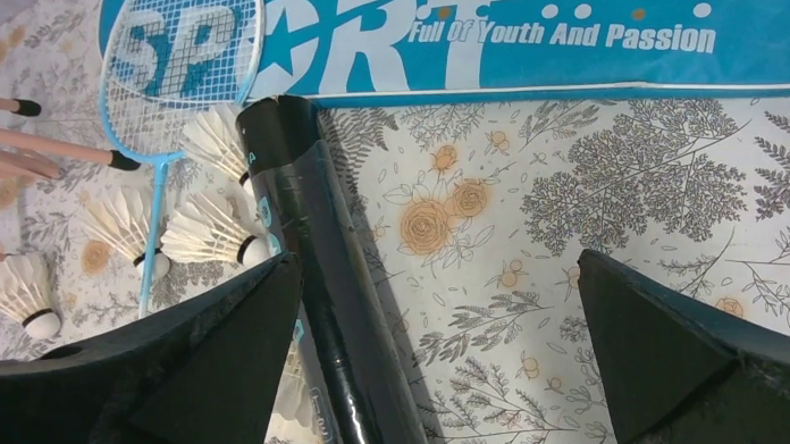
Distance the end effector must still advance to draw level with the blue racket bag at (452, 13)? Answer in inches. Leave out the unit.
11.2
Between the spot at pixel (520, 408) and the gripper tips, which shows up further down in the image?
The spot at pixel (520, 408).
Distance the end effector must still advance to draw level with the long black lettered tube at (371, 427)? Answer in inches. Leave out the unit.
0.3
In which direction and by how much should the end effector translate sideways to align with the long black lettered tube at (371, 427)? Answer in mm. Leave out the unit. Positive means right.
-44
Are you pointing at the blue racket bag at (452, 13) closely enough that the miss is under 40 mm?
Nope.
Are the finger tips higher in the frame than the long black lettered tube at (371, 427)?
Yep.
